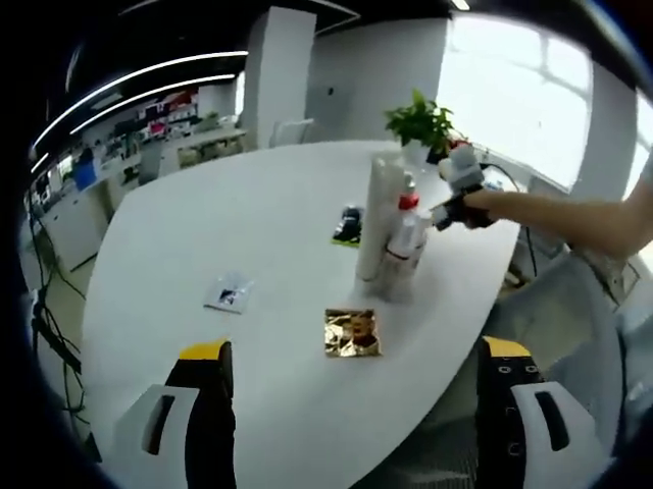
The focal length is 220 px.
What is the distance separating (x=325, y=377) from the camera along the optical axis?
195mm

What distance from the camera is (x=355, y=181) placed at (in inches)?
25.54

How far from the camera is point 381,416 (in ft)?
0.54

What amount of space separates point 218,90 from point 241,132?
3902 mm

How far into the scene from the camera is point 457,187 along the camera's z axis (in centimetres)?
32.1

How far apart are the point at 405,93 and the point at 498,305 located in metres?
2.59

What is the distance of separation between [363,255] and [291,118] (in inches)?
111.44

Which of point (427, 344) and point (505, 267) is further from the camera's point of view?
point (505, 267)

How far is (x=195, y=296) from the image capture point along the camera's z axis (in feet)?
0.81

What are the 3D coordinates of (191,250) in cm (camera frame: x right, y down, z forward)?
(-29.0, -0.2, 32.3)

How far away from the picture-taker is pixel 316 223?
42.8 cm

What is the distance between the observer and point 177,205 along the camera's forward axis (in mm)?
459

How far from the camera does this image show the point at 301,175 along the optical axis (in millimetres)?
658

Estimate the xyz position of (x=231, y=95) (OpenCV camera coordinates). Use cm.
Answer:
(-307.3, -409.7, 394.2)

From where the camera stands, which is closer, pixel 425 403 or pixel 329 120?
pixel 425 403

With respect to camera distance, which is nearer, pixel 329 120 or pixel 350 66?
pixel 350 66

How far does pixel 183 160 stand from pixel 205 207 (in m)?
3.98
